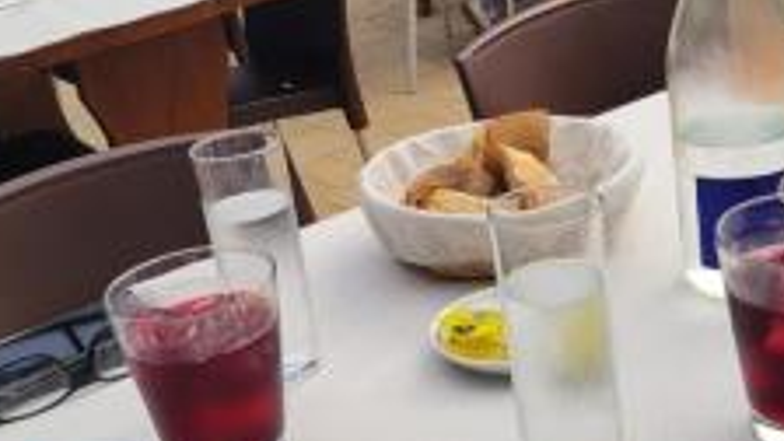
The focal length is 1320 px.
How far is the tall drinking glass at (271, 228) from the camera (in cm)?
103.4
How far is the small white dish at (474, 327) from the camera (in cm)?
95.7
